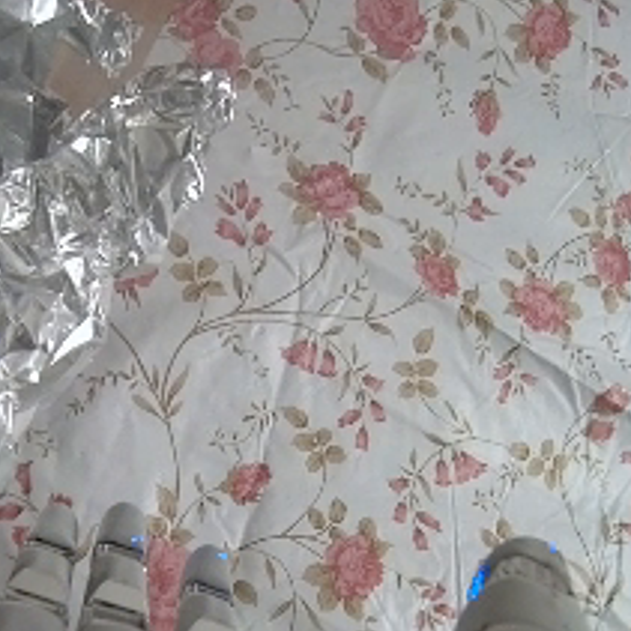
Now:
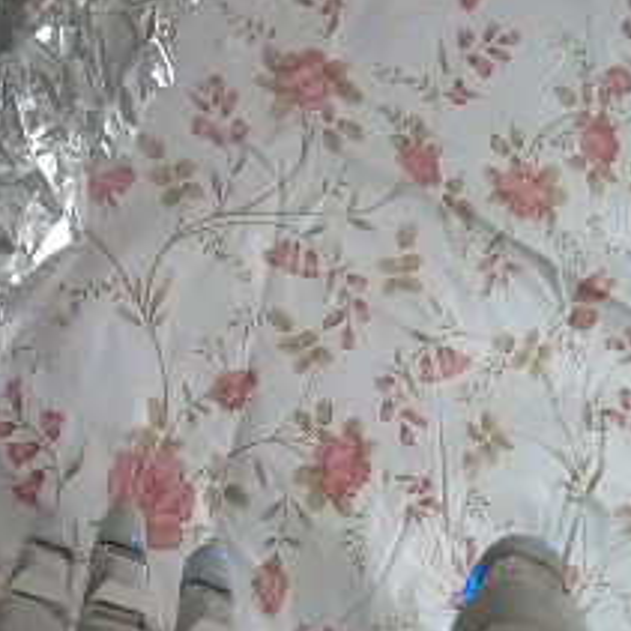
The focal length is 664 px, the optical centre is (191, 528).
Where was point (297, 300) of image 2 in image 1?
[313, 398]
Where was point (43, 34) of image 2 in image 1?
[79, 145]
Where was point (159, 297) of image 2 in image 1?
[176, 388]
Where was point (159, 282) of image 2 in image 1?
[177, 374]
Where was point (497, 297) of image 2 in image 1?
[513, 406]
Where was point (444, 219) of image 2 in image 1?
[460, 328]
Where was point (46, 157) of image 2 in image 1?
[74, 260]
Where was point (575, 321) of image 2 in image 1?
[591, 433]
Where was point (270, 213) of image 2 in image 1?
[289, 312]
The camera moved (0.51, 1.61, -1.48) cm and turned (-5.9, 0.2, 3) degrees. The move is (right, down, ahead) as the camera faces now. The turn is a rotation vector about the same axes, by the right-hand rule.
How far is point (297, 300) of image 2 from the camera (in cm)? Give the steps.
Match in image 1: (313, 398)
Lens distortion: small, but non-square pixels can throw off triangulation
Estimated depth ≈ 62.5 cm
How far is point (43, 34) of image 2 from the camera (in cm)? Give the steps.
Match in image 1: (79, 145)
Lens distortion: small, but non-square pixels can throw off triangulation
Estimated depth ≈ 26.4 cm
